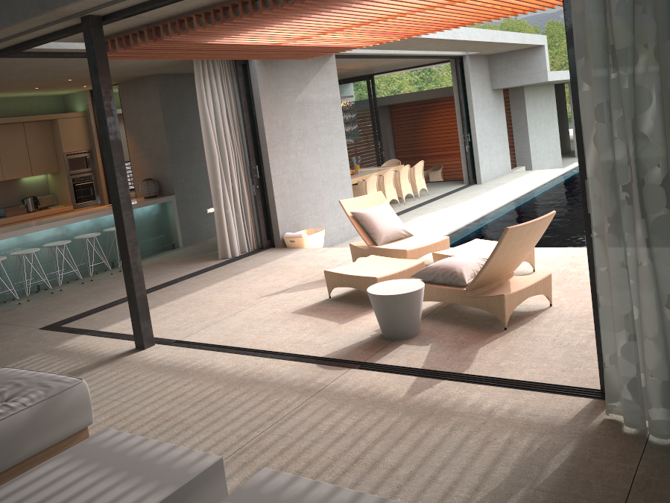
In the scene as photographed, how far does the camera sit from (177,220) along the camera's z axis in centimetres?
1115

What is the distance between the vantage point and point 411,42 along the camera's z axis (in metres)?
11.3

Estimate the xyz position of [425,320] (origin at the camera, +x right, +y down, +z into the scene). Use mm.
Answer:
(780, 589, 5773)

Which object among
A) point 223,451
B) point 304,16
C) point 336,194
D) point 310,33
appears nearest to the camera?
point 223,451

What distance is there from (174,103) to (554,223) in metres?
6.63

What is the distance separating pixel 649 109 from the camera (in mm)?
3242

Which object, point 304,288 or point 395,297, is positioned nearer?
point 395,297

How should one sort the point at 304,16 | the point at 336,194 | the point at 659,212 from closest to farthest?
the point at 659,212 → the point at 304,16 → the point at 336,194

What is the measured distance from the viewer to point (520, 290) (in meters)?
5.36

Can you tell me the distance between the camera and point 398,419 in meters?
4.01

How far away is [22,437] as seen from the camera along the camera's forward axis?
12.6 ft

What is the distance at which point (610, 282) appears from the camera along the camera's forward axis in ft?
11.2

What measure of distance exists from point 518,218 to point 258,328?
22.0ft

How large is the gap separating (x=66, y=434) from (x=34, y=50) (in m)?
4.46

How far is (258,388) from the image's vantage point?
4.73 m

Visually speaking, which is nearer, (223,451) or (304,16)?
(223,451)

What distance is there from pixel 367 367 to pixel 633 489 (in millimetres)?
2118

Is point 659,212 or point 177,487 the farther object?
point 659,212

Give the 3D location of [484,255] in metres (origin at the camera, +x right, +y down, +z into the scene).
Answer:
(1.50, 0.03, 6.66)

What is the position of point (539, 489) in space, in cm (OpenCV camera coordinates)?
(93, 108, 315)

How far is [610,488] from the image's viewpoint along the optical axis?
3093 millimetres

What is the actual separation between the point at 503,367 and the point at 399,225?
11.9 feet

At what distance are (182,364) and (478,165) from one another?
41.5ft
